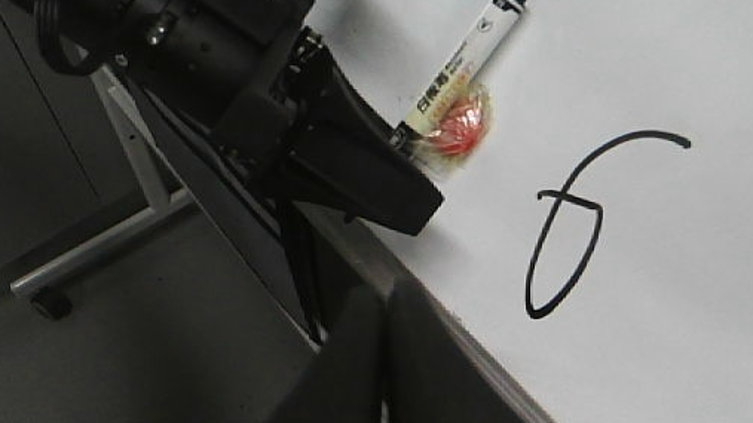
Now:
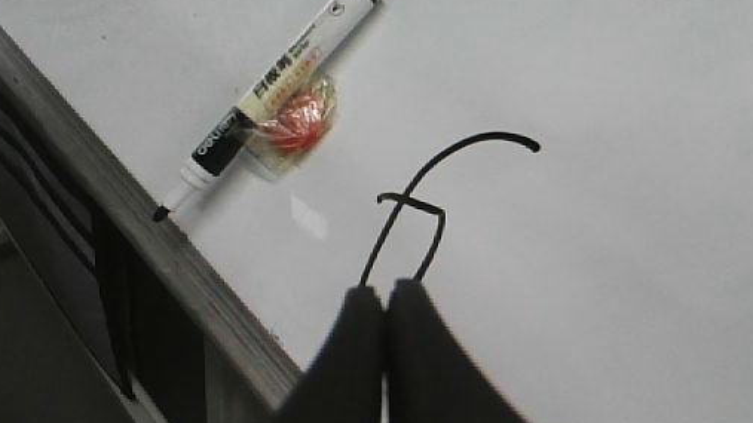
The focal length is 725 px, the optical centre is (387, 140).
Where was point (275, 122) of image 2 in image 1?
[438, 132]
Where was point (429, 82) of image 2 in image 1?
[578, 84]
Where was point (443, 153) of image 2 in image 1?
[596, 152]
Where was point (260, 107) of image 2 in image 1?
[424, 121]
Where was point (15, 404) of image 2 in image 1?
[216, 344]
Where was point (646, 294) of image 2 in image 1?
out of view
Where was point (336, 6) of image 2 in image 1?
[484, 23]
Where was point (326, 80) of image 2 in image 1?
[480, 89]
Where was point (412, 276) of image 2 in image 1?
[575, 265]
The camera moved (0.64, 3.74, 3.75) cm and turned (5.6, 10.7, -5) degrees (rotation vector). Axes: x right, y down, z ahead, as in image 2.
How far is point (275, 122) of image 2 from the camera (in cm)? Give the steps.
In image 1: (438, 132)
Lens distortion: small
Corrected for the turn = (438, 132) rotated by (-5.6, -10.7, 5) degrees = (300, 202)
Parallax in y = 202 - 122 = 80 px
Pixels from centre = 202 - 140 = 62 px
Depth = (focal length × move down - pixels from centre × move ahead) / parallax = (725 × 3.74 - 62 × 3.75) / 80 = (2711.5 - 232.5) / 80 = 2479 / 80 = 31.0 cm
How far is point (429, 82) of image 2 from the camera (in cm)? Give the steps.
In image 1: (578, 84)
Lens distortion: small
Corrected for the turn = (578, 84) rotated by (-5.6, -10.7, 5) degrees = (439, 166)
Parallax in y = 166 - 82 = 84 px
Pixels from centre = 166 - 140 = 26 px
Depth = (focal length × move down - pixels from centre × move ahead) / parallax = (725 × 3.74 - 26 × 3.75) / 84 = (2711.5 - 97.5) / 84 = 2614 / 84 = 31.1 cm
